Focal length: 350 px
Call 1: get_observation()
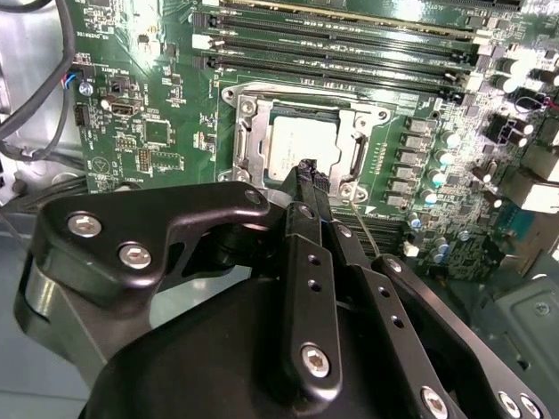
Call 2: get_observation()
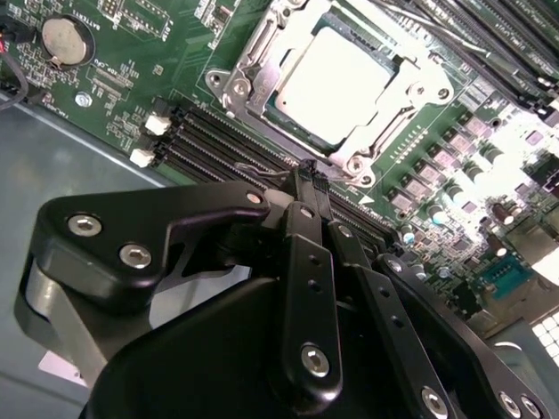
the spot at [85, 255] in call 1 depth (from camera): 66 mm
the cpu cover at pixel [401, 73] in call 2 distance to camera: 157 mm
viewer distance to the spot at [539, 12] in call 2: 145 mm
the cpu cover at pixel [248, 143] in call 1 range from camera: 221 mm
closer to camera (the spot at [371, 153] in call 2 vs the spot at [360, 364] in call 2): the spot at [360, 364] in call 2
